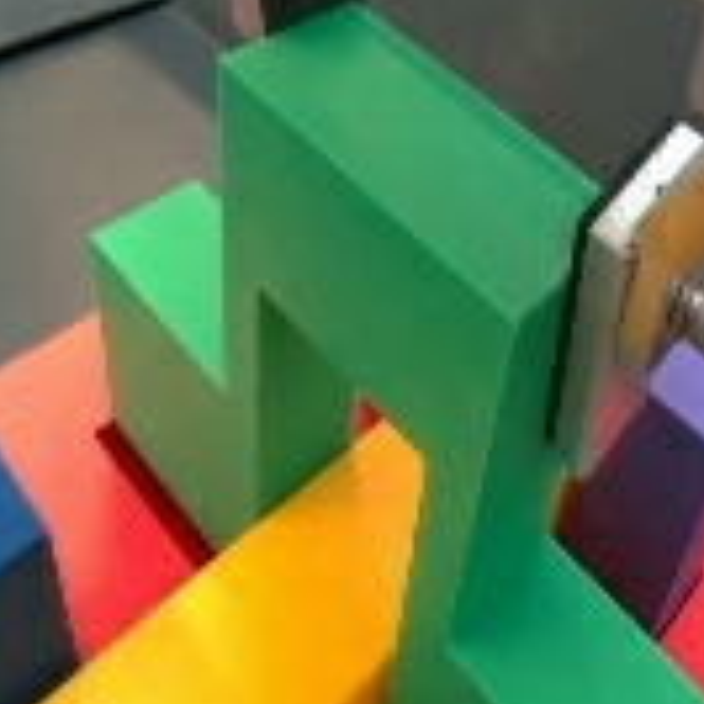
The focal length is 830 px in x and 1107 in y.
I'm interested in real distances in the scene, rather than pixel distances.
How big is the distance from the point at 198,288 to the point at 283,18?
0.232 ft

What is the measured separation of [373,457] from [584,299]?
0.336 ft

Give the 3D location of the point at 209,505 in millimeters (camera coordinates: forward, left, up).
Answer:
(218, 37, -31)

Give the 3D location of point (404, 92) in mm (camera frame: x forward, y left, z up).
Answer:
(157, -10, 36)

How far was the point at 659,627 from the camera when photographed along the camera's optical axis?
191 mm

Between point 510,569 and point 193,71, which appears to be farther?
point 193,71

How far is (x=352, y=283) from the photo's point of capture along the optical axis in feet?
0.485

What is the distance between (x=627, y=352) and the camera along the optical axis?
0.418 feet

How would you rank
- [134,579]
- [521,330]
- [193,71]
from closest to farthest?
[521,330]
[134,579]
[193,71]

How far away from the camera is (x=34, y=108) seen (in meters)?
0.415

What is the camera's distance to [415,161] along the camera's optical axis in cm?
14.4

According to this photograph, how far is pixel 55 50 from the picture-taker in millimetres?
449

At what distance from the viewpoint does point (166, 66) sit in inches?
17.70

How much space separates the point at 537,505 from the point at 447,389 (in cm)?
3.5

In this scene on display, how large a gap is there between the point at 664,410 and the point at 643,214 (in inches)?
2.39

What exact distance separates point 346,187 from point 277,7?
1.50 inches

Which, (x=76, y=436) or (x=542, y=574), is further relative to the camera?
(x=76, y=436)

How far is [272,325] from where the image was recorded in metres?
0.183

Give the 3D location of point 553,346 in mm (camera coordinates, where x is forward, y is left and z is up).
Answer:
(134, -33, 1)

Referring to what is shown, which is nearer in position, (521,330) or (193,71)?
(521,330)

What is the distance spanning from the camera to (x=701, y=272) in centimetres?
12.5

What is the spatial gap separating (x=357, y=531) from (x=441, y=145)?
0.079 meters

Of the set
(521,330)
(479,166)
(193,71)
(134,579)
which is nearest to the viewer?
(521,330)
